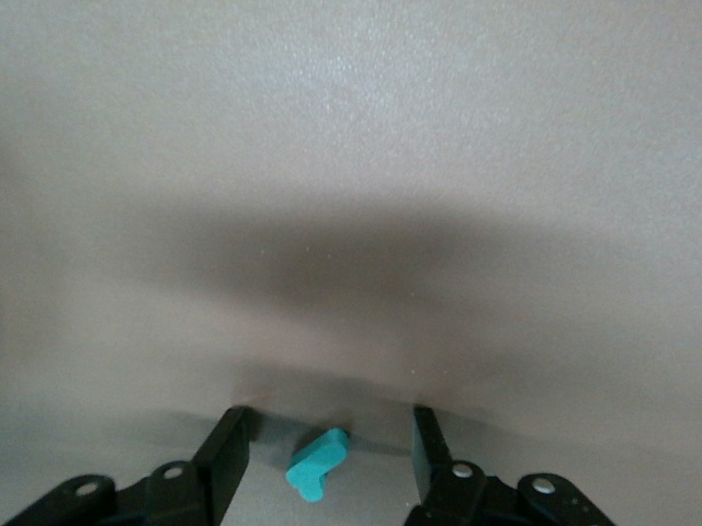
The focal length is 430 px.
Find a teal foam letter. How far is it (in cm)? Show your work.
Pixel: (318, 462)
Edge pixels: (298, 491), (337, 426)
Size in pixels = √((337 − 298)² + (491 − 426)²) = 76 px
Physical size ≈ 2.7 cm
Distance from the camera = focal length × physical size / size in pixels = 430 × 2.7 / 76 = 15.3 cm
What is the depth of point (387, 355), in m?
0.145
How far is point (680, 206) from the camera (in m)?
0.129
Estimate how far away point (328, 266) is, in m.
0.138
